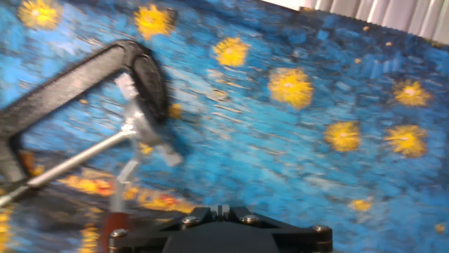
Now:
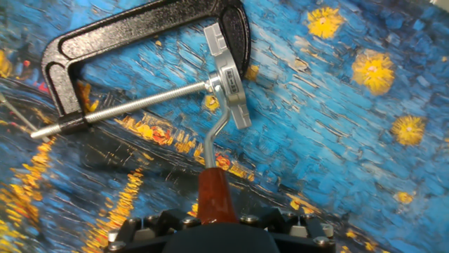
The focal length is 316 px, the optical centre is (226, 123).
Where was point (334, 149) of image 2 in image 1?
[273, 168]
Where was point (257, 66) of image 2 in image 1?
[178, 104]
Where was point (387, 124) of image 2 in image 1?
[319, 134]
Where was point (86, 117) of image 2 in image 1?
[30, 182]
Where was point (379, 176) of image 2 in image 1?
[327, 187]
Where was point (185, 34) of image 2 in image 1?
[106, 88]
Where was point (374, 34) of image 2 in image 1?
[280, 53]
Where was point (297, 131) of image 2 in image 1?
[232, 158]
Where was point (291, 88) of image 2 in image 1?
[215, 118]
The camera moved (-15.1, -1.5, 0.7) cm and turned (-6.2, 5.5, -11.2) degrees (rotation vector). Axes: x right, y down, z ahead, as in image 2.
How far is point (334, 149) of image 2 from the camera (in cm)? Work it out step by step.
Same point in image 1: (273, 168)
Lens distortion: small
Without the rotation = (273, 168) rotated by (6.2, -5.5, 11.2) degrees = (236, 139)
Parallax in x = 236 - 334 = -98 px
Pixels from centre = 236 - 226 = 10 px
Depth = (focal length · move right - pixels from centre · move ahead) / parallax = (316 · (-15.1) - 10 · 0.7) / (-98) = (-4771.6 - 7) / (-98) = -4778.6 / (-98) = 48.8 cm
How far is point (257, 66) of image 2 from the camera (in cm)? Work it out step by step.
Same point in image 1: (178, 104)
Lens distortion: small
Without the rotation = (178, 104) rotated by (6.2, -5.5, 11.2) degrees = (154, 56)
Parallax in x = 154 - 257 = -103 px
Pixels from centre = 154 - 226 = -72 px
Depth = (focal length · move right - pixels from centre · move ahead) / parallax = (316 · (-15.1) - (-72) · 0.7) / (-103) = (-4771.6 - (-50.4)) / (-103) = -4721.2 / (-103) = 45.8 cm
